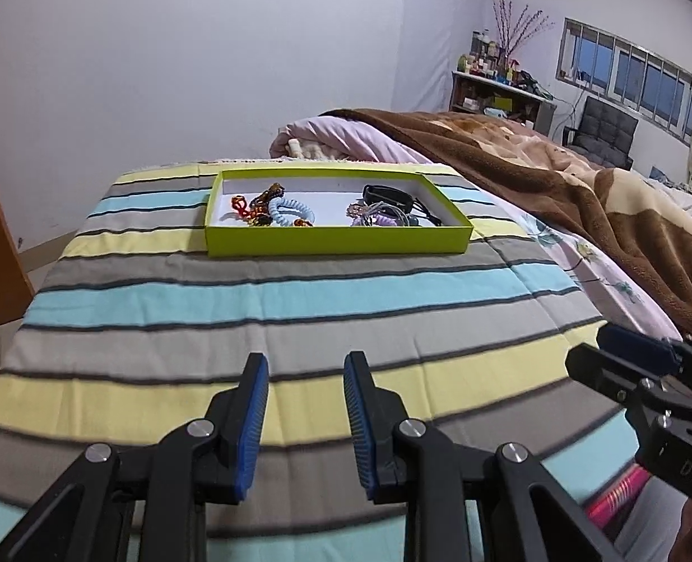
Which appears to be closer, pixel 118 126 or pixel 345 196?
pixel 345 196

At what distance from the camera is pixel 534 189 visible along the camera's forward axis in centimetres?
72.4

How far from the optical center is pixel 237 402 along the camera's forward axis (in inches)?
3.43

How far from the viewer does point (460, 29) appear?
1907 mm

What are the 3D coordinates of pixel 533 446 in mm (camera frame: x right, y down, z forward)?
(131, 111, 189)

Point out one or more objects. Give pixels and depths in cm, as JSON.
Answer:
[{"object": "striped blanket", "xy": [287, 297], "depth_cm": 27.8}, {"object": "lime-green tray", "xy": [338, 241], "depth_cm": 32.2}]

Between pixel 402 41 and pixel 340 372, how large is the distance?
2.056m

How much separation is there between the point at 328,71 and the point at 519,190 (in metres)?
1.185

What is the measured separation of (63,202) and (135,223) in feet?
3.401

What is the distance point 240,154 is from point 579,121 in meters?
2.342

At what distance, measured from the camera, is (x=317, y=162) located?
1.724 feet

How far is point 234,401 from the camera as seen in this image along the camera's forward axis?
8.7cm

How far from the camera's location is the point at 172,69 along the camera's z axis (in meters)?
0.977

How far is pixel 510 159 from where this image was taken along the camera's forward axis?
82.7 cm

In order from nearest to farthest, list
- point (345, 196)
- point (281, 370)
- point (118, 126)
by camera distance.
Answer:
point (281, 370)
point (345, 196)
point (118, 126)

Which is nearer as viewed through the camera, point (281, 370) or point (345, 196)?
point (281, 370)

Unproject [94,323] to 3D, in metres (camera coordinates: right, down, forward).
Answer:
(-0.195, 0.035, 0.216)

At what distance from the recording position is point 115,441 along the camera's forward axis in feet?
0.499
